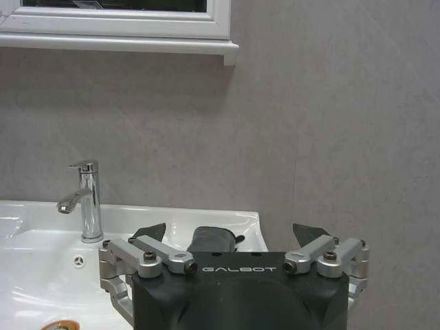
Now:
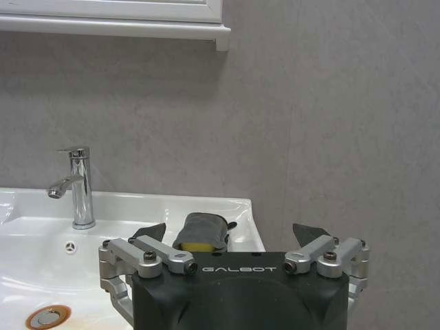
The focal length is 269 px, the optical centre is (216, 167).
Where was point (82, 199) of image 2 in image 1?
[90, 212]
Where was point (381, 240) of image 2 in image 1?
[391, 254]
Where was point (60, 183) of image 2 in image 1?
[69, 198]
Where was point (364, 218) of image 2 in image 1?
[372, 231]
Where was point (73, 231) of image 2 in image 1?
[82, 245]
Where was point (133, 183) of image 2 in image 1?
[140, 196]
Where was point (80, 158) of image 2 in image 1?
[89, 172]
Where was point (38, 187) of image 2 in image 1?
[47, 200]
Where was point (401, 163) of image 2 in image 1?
[410, 175]
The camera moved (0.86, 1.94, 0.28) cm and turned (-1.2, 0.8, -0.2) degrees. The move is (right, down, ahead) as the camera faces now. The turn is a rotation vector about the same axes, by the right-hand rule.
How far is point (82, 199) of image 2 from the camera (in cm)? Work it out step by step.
Same point in image 1: (90, 212)
Lens distortion: small
Corrected for the turn = (90, 212) rotated by (1.2, -0.8, 0.2) degrees = (86, 206)
Shift in y = 206 - 199 = 7 px, too small to triangulate
Estimated depth ≈ 61.9 cm
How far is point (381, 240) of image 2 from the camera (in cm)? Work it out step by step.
Same point in image 1: (391, 254)
Lens distortion: small
Corrected for the turn = (391, 254) rotated by (1.2, -0.8, 0.2) degrees = (384, 248)
Shift in y = 248 - 240 = 8 px, too small to triangulate
Estimated depth ≈ 71.2 cm
